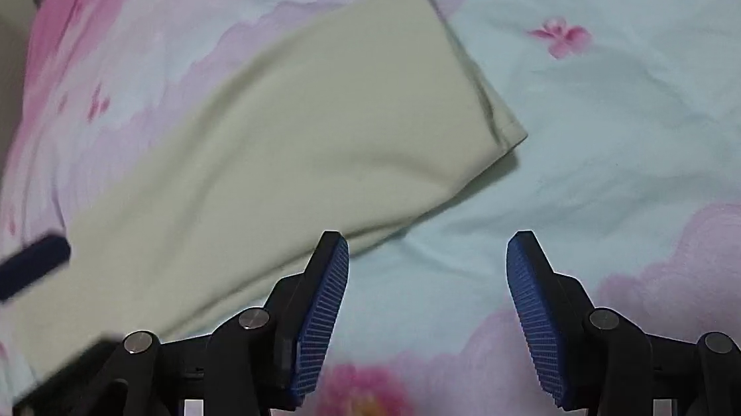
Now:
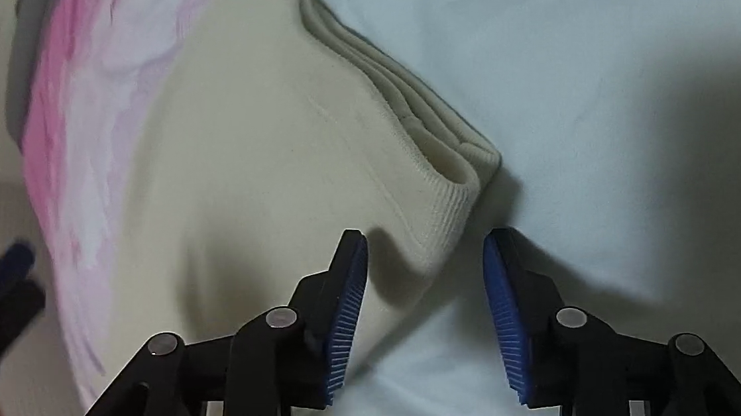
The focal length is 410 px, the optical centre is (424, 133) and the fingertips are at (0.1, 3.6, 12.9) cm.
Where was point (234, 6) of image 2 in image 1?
[393, 7]
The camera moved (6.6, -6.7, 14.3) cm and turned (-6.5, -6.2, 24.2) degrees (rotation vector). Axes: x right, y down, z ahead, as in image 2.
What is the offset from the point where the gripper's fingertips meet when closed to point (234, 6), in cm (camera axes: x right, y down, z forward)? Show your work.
Match in image 1: (393, 7)
Lens distortion: too large to triangulate
Depth by eye ≈ 20.7 cm
Right of the camera ≈ -10.8 cm
Down from the camera ≈ -7.2 cm
Offset = (right, down, depth) - fingertips = (-10.8, -7.2, 20.7) - (0.1, 3.6, 12.9) = (-10.9, -10.8, 7.8) cm
Between the fingers? no
